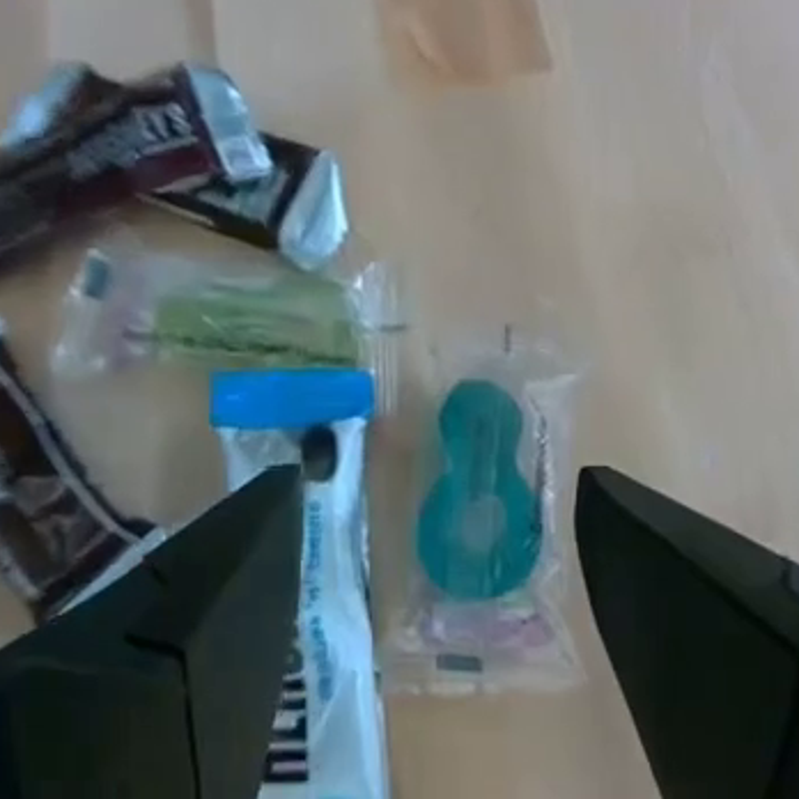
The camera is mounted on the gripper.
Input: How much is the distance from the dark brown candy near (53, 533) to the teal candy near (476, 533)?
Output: 3.3 in
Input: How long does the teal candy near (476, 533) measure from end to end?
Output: 1.7 in
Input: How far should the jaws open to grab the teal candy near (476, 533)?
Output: 0.8 in
